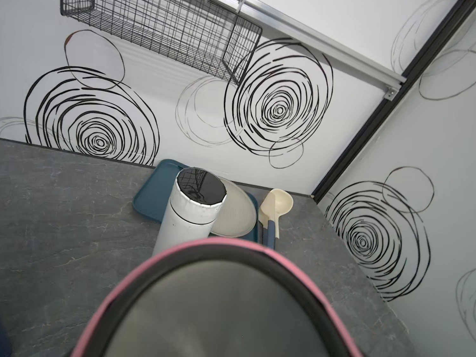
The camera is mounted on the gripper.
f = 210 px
Would you mind estimating how wide the lid at x=202, y=187 is? I need it in cm. A rough figure will do.
=> about 6 centimeters
